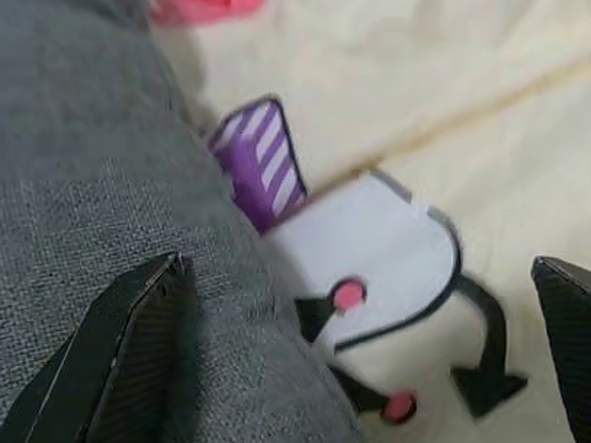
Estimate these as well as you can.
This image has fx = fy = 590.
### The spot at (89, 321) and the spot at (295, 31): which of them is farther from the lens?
spot at (295, 31)

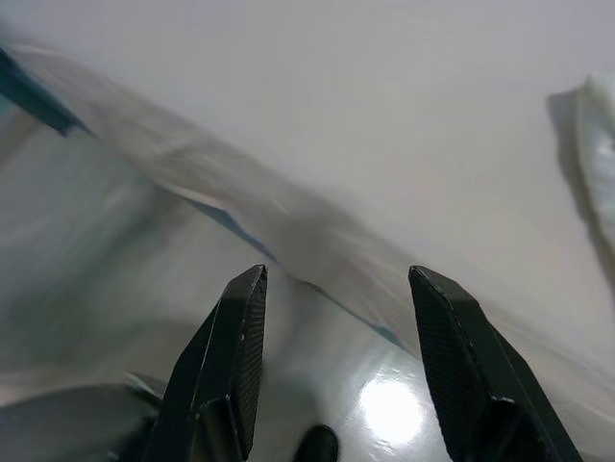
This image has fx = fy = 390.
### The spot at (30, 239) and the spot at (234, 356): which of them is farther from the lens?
spot at (30, 239)

